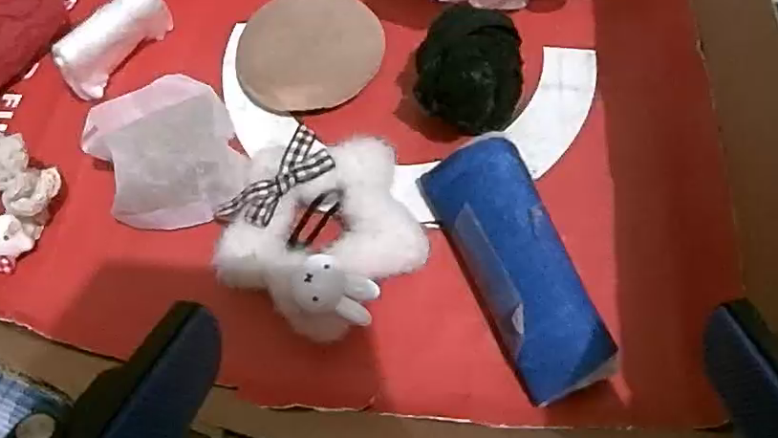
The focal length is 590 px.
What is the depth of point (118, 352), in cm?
14.4
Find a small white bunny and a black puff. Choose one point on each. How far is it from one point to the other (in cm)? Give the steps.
Small white bunny: at (316, 295), depth: about 14.1 cm
Black puff: at (470, 50), depth: about 17.1 cm
Gap in the image plane: about 7.6 cm
Depth gap = 17.1 - 14.1 = 3.0 cm
Straight-line distance = sqrt(gap in the image plane^2 + depth gap^2) = sqrt(7.6^2 + 3.0^2) = 8.2 cm
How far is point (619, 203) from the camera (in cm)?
17.8
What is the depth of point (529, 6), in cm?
22.5
